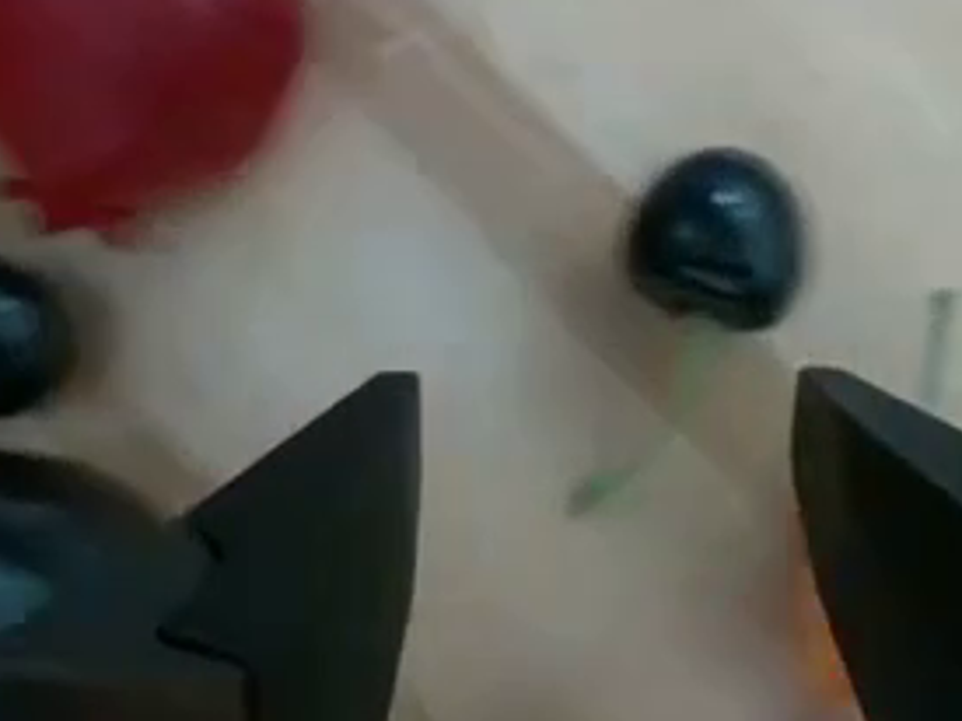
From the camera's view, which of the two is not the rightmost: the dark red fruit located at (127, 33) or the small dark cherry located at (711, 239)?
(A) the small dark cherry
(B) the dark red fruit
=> B
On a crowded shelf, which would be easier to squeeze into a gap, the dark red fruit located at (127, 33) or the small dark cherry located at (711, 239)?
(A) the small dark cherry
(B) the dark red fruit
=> A
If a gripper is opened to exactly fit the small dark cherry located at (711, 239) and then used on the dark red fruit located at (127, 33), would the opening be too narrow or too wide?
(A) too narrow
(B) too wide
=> A
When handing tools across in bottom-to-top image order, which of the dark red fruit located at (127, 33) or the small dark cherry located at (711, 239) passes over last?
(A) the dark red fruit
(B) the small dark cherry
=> A
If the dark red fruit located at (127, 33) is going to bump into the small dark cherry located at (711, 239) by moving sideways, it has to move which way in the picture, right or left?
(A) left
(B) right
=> B
